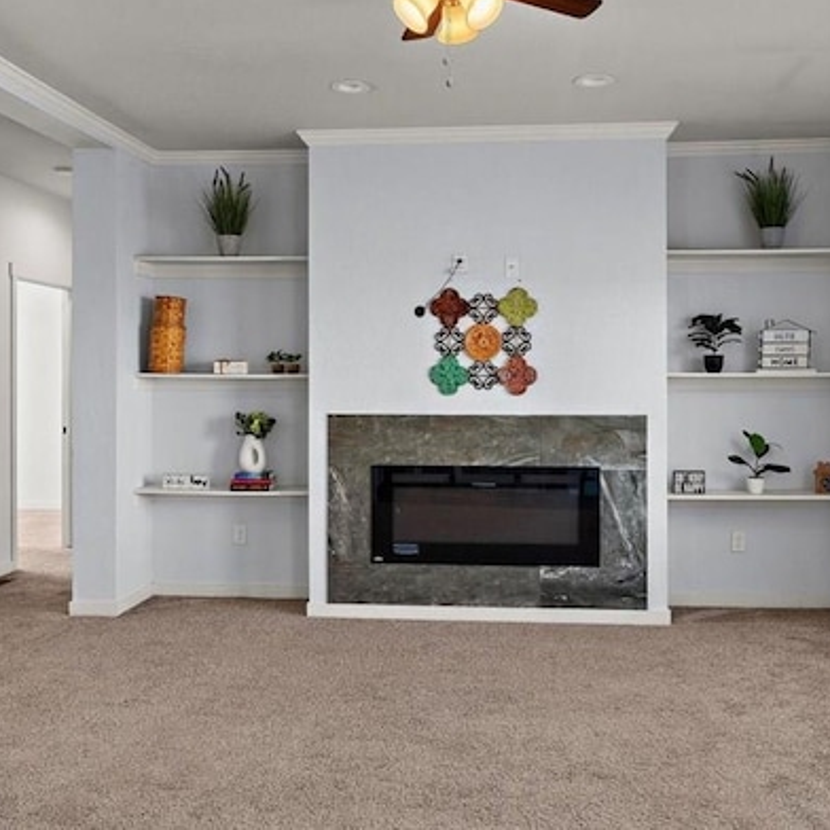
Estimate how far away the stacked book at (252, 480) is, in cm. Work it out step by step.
Edge pixels: (230, 481), (275, 481)
Physical size ≈ 25.4 cm
Apparent size = 275 - 230 = 45 px
Focal length ≈ 980 px
Depth = focal length · physical size / apparent size = 980 · 25.4 / 45 = 553.2 cm
